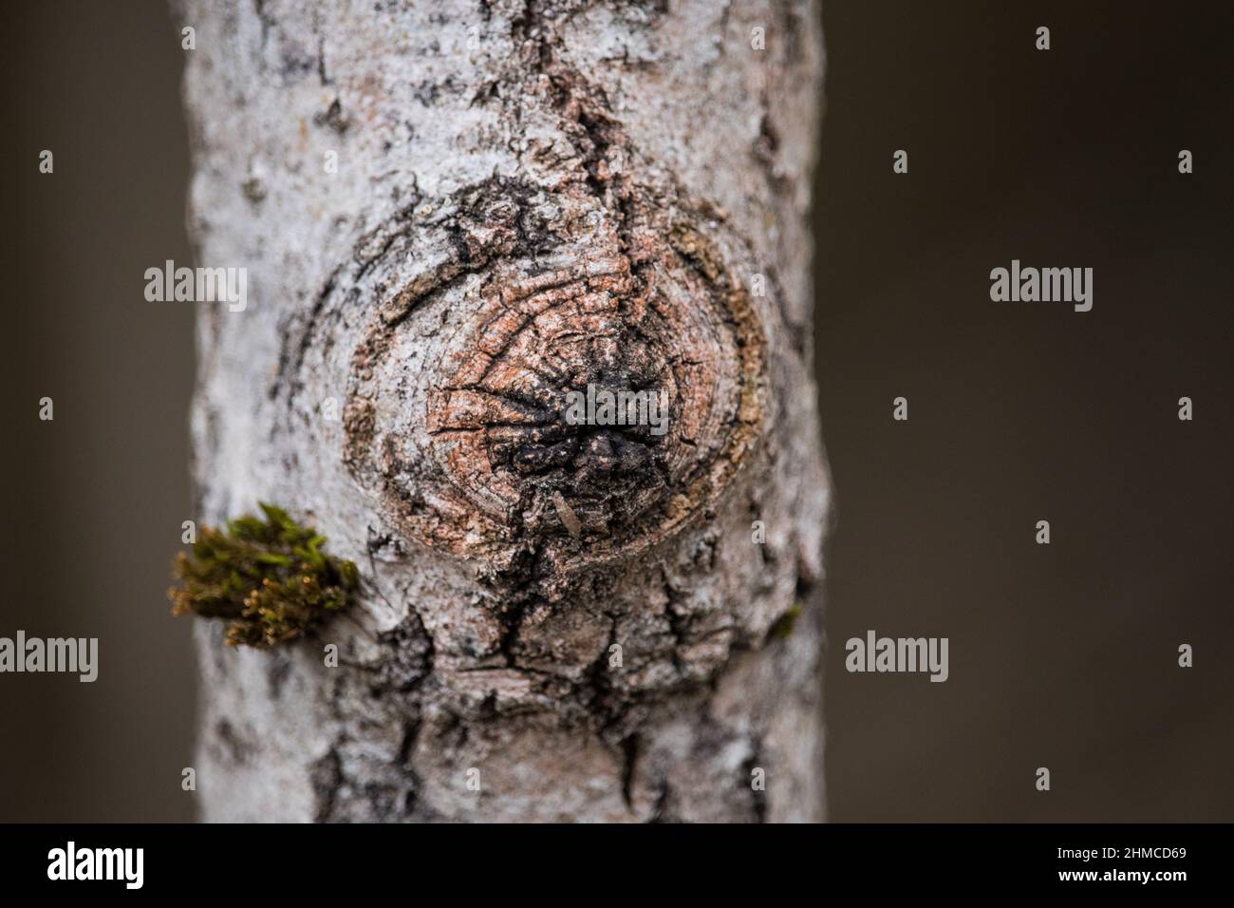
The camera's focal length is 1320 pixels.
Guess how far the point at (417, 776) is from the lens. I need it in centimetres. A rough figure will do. I'd estimate 18cm.
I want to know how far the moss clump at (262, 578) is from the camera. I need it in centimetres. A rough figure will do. Somewhere near 18cm.
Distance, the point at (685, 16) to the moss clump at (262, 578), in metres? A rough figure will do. Roughly 0.09m in a straight line.
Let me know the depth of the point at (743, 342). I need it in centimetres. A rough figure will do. 17cm.
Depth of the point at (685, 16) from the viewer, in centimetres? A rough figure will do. It's 17cm away.
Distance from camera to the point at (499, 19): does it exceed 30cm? Nope.
